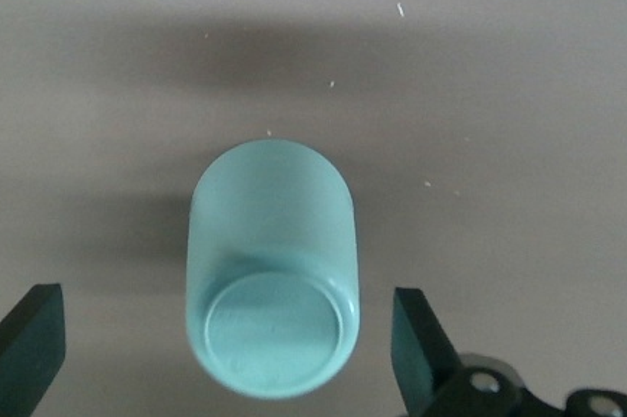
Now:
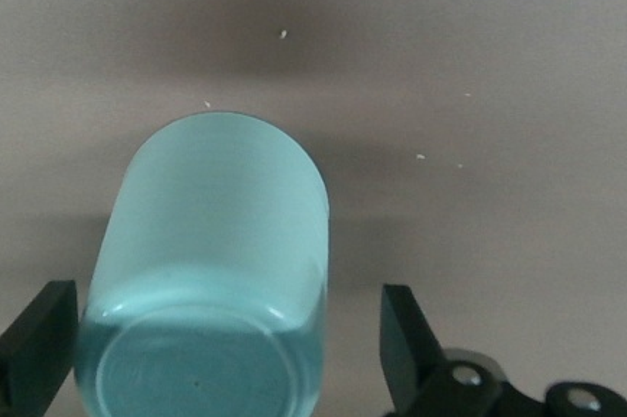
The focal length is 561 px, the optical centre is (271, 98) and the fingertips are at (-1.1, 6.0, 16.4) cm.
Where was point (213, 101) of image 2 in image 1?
[273, 130]
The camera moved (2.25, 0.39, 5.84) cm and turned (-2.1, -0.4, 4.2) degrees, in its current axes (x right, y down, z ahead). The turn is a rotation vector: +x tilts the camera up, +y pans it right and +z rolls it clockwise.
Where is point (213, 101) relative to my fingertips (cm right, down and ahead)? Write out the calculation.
Match in image 1: (273, 130)
Lens distortion: small
Without the rotation = (273, 130) rotated by (2.1, 0.4, -4.2) degrees = (278, 109)
Shift in x = 278 - 213 = 65 px
Pixels from centre = 278 - 271 = 7 px
Depth = (focal length · move right - pixels from centre · move ahead) / shift = (561 · 2.25 - 7 · 5.84) / 65 = (1262.25 - 40.88) / 65 = 1221.37 / 65 = 18.8 cm
Right of the camera = (x - centre x) · depth / focal length = (213 - 271) · 18.8 / 561 = -1.9 cm
Down from the camera = (y - centre y) · depth / focal length = (101 - 98) · 18.8 / 561 = 0.1 cm
Offset = (right, down, depth) - fingertips = (-1.9, 0.1, 18.8) - (-1.1, 6.0, 16.4) = (-0.8, -5.9, 2.4) cm
If I closed now, would that point be between the fingertips? no
